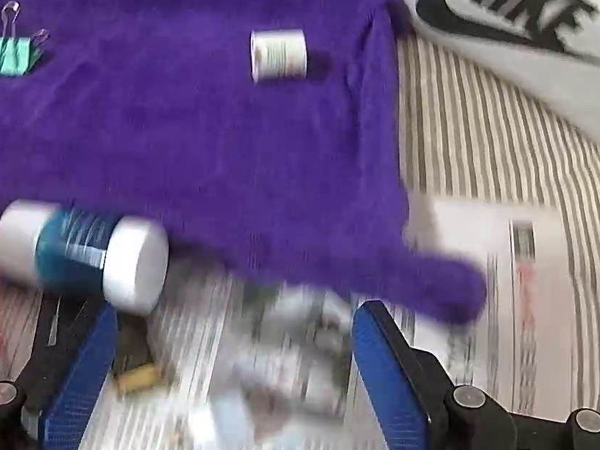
<question>Would a person carrying the teal binder clip over to the purple towel at pixel x=155, y=121 have to move it toward the right or the left side of the photo?
Options: left | right</question>
<answer>right</answer>
<question>What displacement of the small white roll at pixel x=279, y=55, in camera-frame left/right, up/down and forward/back, would make it coincide with the purple towel at pixel x=155, y=121?
Options: left 7.4 cm, up 3.9 cm and forward 0.9 cm | right 7.4 cm, down 3.9 cm and forward 0.9 cm | right 7.4 cm, up 3.9 cm and forward 0.9 cm | left 7.4 cm, down 3.9 cm and forward 0.9 cm</question>
<answer>left 7.4 cm, down 3.9 cm and forward 0.9 cm</answer>
<question>Is the small white roll narrow enough relative to a 2 cm gripper opening?
Options: Yes | No</question>
<answer>No</answer>
